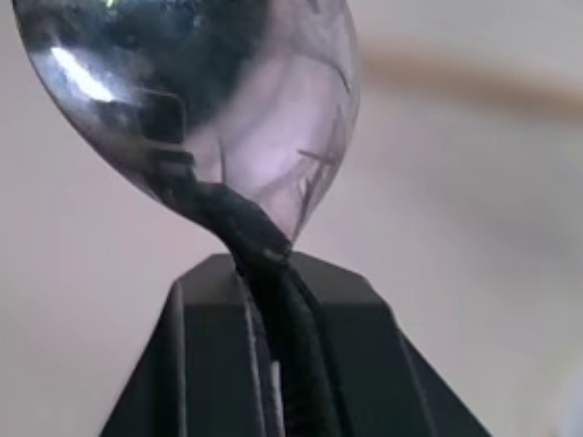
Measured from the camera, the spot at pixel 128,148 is 96mm away.
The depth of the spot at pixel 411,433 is 67mm.
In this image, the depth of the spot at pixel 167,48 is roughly 96mm.
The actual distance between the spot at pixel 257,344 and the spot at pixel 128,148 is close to 32mm.
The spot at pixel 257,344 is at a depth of 76mm.
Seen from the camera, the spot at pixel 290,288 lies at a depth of 84mm.
